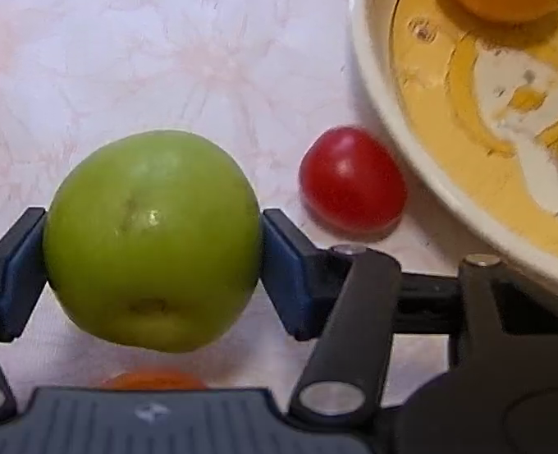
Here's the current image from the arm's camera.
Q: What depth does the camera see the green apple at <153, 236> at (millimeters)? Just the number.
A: 115
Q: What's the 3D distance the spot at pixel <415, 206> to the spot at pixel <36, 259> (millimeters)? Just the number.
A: 132
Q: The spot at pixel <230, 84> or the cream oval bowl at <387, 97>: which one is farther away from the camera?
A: spot at pixel <230, 84>
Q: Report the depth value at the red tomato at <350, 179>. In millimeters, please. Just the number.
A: 189
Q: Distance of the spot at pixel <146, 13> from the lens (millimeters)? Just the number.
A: 236
